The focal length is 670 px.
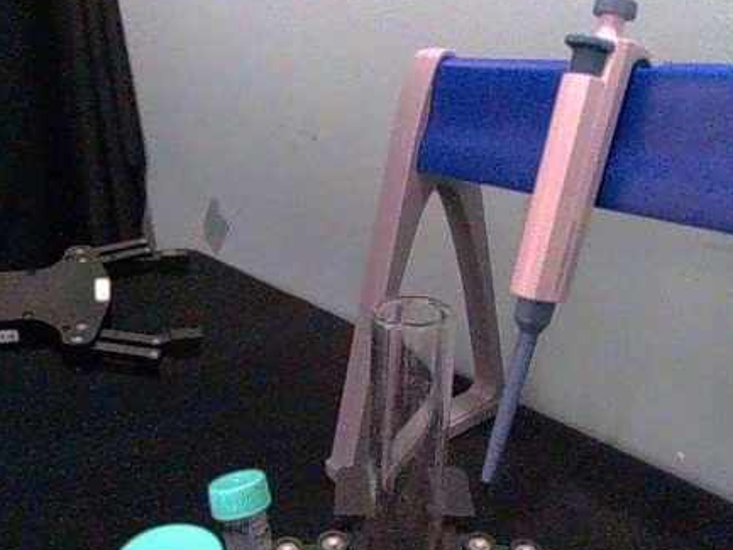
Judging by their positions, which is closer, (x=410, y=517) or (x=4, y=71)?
(x=410, y=517)

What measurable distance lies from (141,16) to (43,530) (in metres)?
0.719

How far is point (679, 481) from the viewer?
435mm

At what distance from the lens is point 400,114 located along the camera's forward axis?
1.323 feet

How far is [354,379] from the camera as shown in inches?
16.87

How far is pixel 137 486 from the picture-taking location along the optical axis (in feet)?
1.430

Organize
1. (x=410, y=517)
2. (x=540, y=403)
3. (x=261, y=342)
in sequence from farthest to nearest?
(x=261, y=342) → (x=540, y=403) → (x=410, y=517)

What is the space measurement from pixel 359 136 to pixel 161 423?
0.307 meters

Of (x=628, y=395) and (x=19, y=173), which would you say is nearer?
(x=628, y=395)

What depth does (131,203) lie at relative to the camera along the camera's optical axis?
101.2cm

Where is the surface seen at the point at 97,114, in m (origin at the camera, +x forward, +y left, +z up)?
(0.958, 0.387, 0.232)

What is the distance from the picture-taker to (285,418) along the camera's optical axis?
1.689 ft

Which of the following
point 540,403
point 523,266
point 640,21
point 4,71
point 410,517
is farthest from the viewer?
point 4,71

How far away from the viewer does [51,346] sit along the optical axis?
387 mm

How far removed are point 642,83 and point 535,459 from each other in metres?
0.272

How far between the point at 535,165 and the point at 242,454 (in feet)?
0.936

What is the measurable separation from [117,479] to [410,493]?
365 millimetres

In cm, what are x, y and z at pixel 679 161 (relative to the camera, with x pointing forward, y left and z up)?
(28.1, -13.3, 4.8)

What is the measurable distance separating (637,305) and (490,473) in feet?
0.593

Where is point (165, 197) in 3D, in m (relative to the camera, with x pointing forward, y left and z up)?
(0.978, 0.295, 0.114)

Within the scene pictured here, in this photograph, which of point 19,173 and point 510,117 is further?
point 19,173

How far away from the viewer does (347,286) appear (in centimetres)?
69.0

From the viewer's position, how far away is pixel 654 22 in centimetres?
39.2
